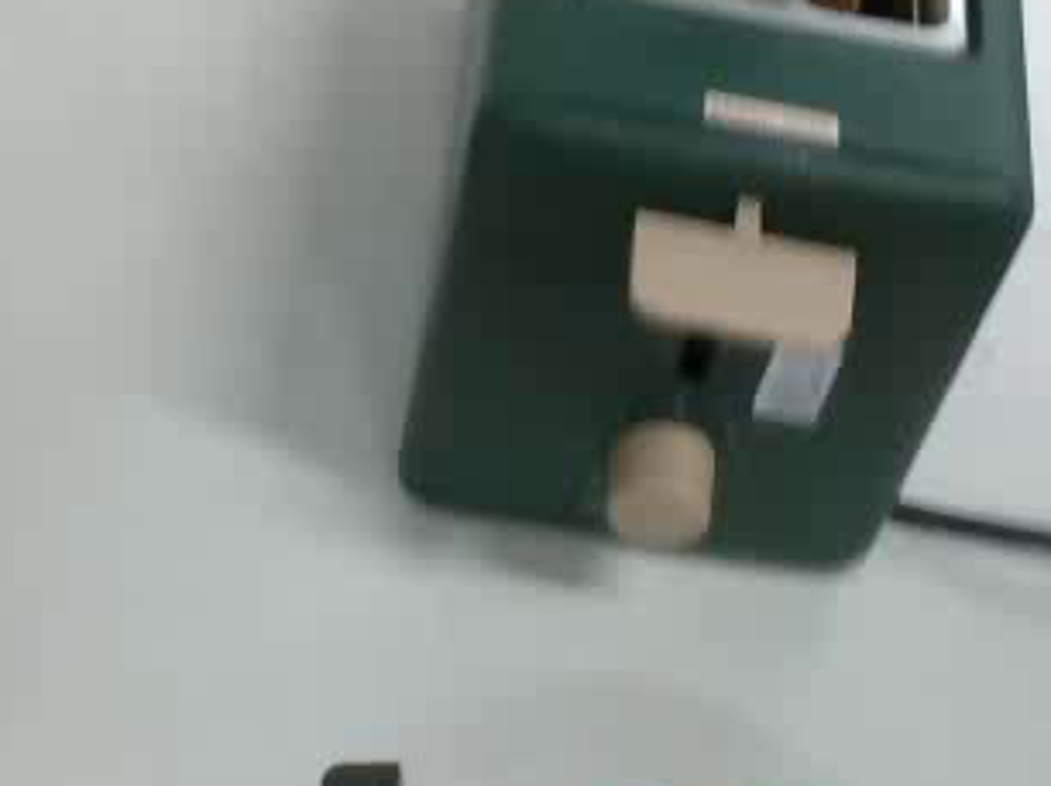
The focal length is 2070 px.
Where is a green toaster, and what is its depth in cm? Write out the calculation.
Pixel: (740, 214)
Opposite edges: (464, 86), (1031, 172)
Size in the image = sqrt((1031 - 464)^2 + (172 - 86)^2) = 573 px
True size ≈ 12.6 cm
Distance = focal length * true size / size in the image = 2070 * 12.6 / 573 = 45.5 cm
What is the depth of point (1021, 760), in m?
0.57
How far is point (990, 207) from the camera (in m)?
0.46
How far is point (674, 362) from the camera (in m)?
0.51
